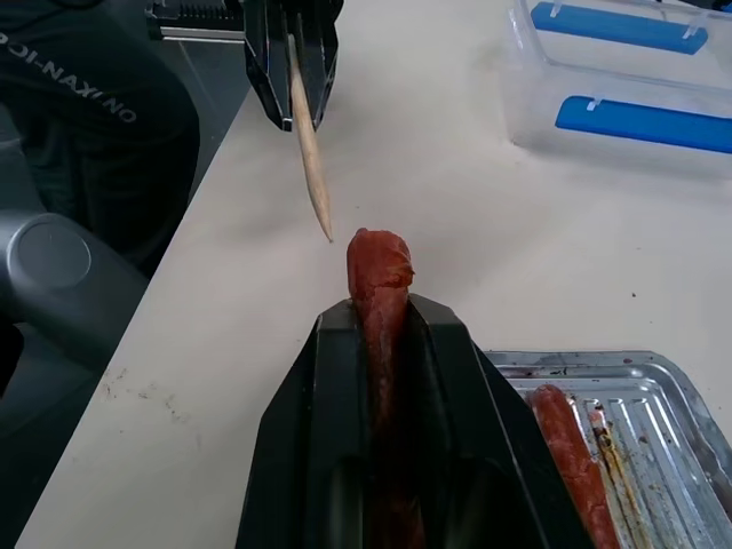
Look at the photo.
What depth does the camera see the sausage seen at 376,286 at?
1: 238 millimetres
2: 85 millimetres
3: 142 millimetres

2

How much extra depth does the point at 120,415 have over the point at 460,337?
1: 12 millimetres
2: 24 millimetres
3: 50 millimetres
4: 103 millimetres

4

Which lies at a shorter distance from the camera: the point at 278,399 or the point at 626,484?
1: the point at 626,484
2: the point at 278,399

2

What's the distance from my viewpoint to the point at 85,436?
1: 53 millimetres
2: 95 millimetres
3: 168 millimetres
4: 30 millimetres

3

Is the point at 375,294 farther from the camera than the point at 253,23?
1: Yes
2: No

2

